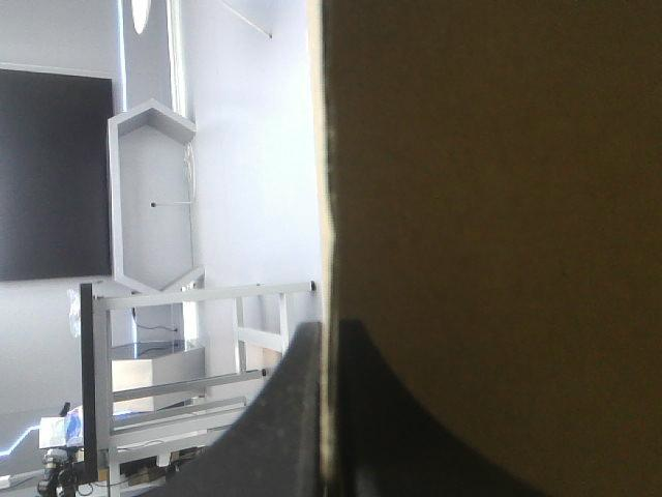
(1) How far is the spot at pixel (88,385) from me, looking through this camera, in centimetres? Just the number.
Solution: 220
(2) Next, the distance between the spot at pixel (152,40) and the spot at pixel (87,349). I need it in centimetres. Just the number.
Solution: 387
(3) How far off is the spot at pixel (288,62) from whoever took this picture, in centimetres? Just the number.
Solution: 286
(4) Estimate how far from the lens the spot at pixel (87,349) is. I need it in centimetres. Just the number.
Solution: 217
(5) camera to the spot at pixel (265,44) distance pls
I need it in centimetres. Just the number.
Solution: 314
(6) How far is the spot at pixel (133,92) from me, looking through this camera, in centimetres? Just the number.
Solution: 505
